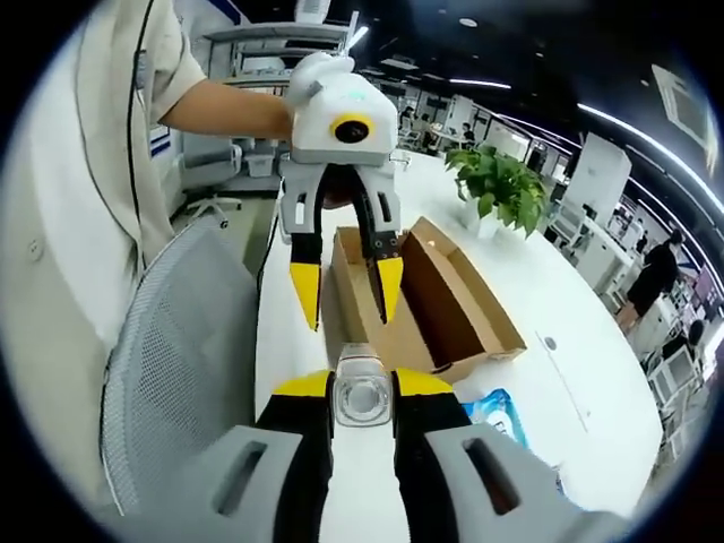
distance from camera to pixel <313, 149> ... 15.4 centimetres.
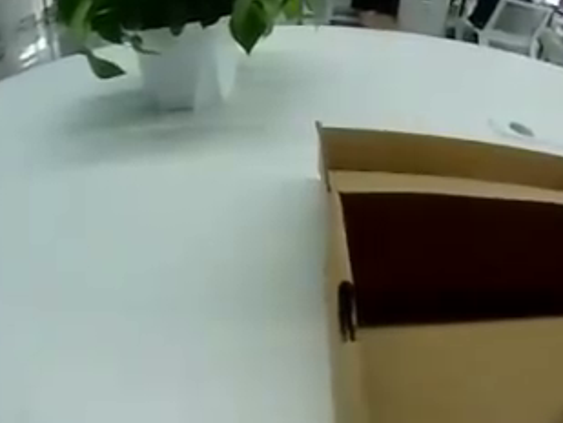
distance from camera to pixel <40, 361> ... 22.9 centimetres.
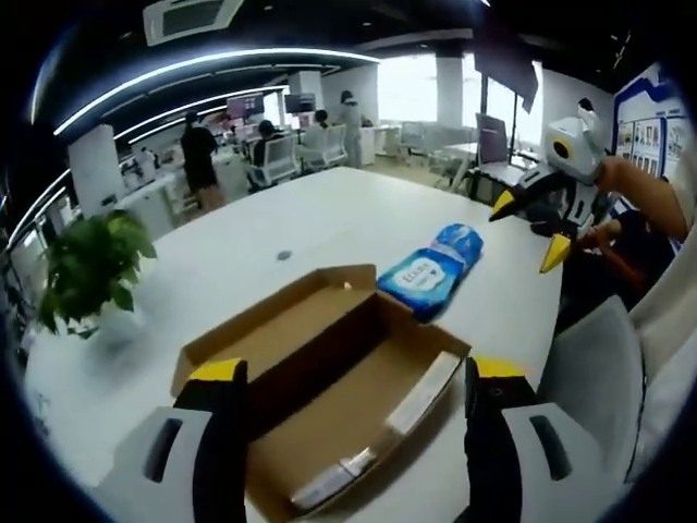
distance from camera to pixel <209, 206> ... 225.3 centimetres.
